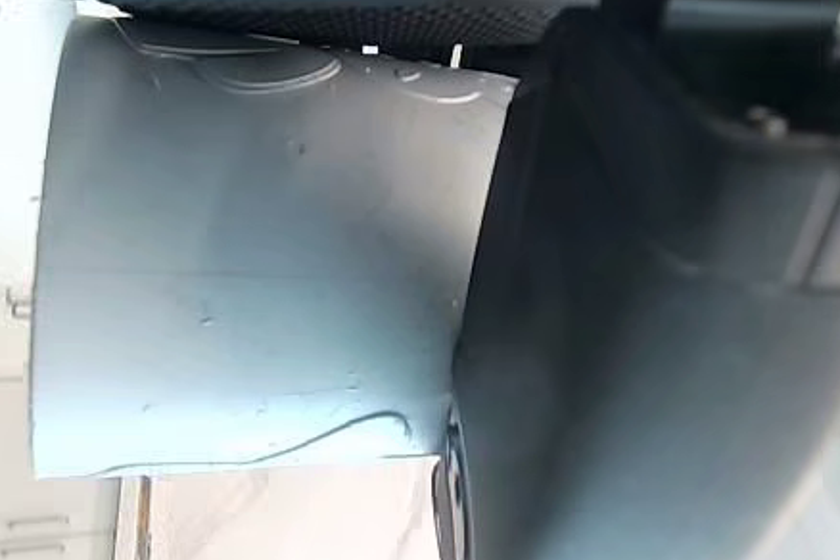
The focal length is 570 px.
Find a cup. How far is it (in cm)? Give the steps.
Location: (234, 269)
Endpoints: (235, 467), (290, 45)
Size in pixels = sqrt((290 - 235)^2 + (467 - 45)^2) = 426 px
Actual size: about 5.5 cm
Distance from the camera = focal length * actual size / size in pixels = 570 * 5.5 / 426 = 7.4 cm
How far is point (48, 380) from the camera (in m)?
0.068
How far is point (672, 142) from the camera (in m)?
0.040
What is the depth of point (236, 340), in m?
0.070
